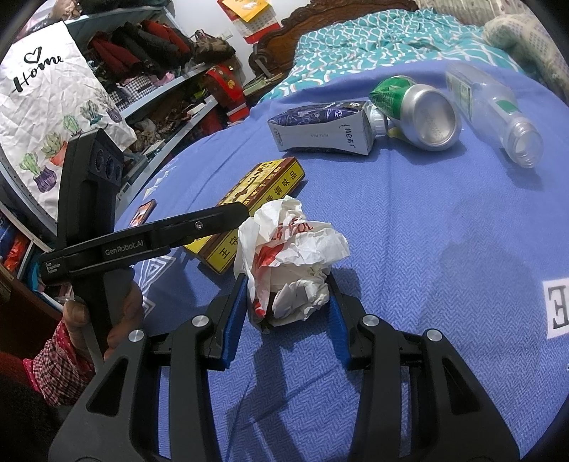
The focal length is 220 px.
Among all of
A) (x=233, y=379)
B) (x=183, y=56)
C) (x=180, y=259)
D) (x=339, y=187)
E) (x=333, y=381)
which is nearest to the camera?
(x=333, y=381)

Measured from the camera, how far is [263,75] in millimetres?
1712

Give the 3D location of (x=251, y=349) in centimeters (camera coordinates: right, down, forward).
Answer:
(-2.1, 7.6, 12.3)

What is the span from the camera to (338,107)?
0.601 feet

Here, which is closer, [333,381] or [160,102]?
[333,381]

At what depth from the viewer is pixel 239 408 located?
9.8cm

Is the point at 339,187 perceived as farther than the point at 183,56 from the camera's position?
No

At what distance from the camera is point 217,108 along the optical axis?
1.726m

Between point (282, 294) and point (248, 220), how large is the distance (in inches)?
1.67

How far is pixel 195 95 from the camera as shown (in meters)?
1.597

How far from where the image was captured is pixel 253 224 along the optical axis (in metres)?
0.112

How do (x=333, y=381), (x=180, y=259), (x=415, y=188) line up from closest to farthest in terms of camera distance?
(x=333, y=381) < (x=415, y=188) < (x=180, y=259)

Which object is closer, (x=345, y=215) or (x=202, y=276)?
(x=345, y=215)

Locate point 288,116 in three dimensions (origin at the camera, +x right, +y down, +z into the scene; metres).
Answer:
(0.005, -0.128, 0.225)

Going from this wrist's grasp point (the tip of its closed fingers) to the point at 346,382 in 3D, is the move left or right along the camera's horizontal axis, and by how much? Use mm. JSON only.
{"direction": "right", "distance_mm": 30}

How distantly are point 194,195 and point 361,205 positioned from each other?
9.91 inches

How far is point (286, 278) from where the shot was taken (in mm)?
101

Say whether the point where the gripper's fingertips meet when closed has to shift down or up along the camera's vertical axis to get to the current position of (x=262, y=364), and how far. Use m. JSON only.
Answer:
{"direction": "down", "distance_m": 0.044}

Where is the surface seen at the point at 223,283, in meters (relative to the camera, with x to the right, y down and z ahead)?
(-0.051, 0.045, 0.173)

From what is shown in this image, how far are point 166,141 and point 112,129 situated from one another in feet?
1.508

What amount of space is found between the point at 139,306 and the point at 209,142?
53.0 centimetres

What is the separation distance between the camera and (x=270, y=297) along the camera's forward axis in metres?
0.103

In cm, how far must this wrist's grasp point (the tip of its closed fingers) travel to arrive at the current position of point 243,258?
3.7

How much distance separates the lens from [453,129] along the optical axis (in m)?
0.132

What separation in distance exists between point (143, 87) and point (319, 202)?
5.302 ft

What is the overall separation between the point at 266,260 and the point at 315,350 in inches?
2.31

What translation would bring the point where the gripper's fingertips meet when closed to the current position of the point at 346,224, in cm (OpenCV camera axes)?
(4.5, -4.0, 2.6)
